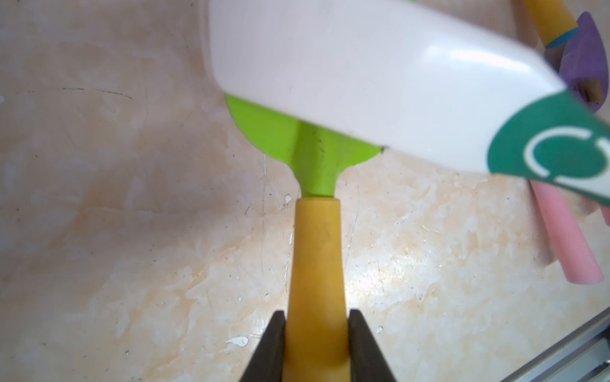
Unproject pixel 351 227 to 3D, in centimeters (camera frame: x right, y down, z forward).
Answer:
(4.4, 3.2, 21.9)

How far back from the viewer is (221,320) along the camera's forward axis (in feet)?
0.668

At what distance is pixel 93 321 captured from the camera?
0.191 m

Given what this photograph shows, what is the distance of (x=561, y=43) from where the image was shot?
0.758ft

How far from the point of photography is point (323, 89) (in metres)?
0.057

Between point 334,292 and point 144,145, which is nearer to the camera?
point 334,292

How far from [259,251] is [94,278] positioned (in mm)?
126

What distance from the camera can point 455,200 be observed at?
233mm

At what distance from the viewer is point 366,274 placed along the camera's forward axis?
0.220 m

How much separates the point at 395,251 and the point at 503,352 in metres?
0.158

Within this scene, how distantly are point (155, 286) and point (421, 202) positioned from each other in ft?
0.806

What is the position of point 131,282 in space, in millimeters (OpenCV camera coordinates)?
(-138, 68, 195)

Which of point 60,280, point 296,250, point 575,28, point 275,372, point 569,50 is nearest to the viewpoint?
point 275,372

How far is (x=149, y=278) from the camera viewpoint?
0.197 metres

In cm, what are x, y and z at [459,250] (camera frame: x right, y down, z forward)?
(15.7, 5.6, 23.3)

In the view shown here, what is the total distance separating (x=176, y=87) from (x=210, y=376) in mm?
227

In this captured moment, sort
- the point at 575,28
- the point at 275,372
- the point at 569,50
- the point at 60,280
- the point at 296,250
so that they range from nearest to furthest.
the point at 275,372 → the point at 296,250 → the point at 60,280 → the point at 575,28 → the point at 569,50

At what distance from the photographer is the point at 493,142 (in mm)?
61

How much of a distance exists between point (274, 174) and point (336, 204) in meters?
0.131

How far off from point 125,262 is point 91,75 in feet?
0.460

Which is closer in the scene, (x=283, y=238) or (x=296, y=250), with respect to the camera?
(x=296, y=250)

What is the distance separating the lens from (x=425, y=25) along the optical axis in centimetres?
4.7

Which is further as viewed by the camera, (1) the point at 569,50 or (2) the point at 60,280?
(1) the point at 569,50
